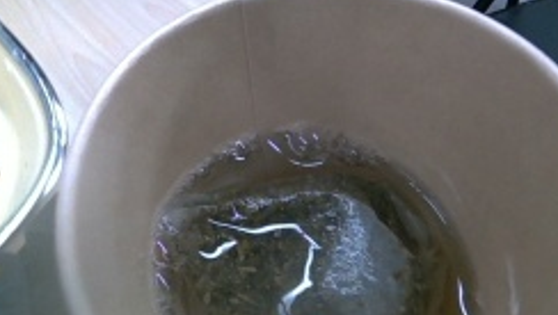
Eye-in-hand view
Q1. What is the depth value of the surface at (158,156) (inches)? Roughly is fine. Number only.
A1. 4

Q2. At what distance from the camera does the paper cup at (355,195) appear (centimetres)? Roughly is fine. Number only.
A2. 14

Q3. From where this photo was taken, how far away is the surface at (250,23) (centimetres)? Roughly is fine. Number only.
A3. 10

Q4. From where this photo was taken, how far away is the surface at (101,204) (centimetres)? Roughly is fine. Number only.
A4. 8

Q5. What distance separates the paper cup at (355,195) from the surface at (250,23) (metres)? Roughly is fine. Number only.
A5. 0.06

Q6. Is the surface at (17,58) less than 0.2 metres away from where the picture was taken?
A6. yes

